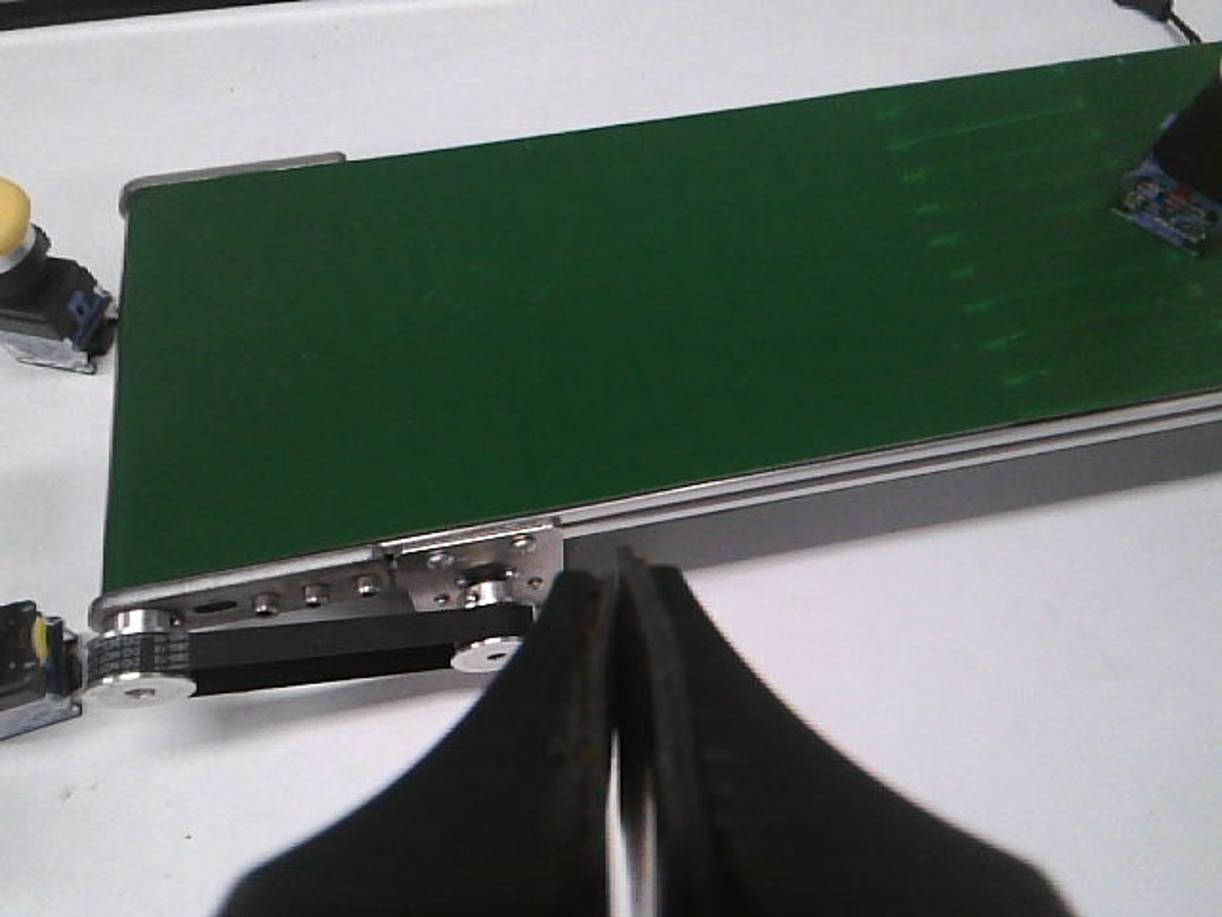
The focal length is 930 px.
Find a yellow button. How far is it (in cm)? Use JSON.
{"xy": [14, 201], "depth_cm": 32.2}
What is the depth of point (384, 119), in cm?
45.0
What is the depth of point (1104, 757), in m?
0.310
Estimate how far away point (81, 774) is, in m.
0.301
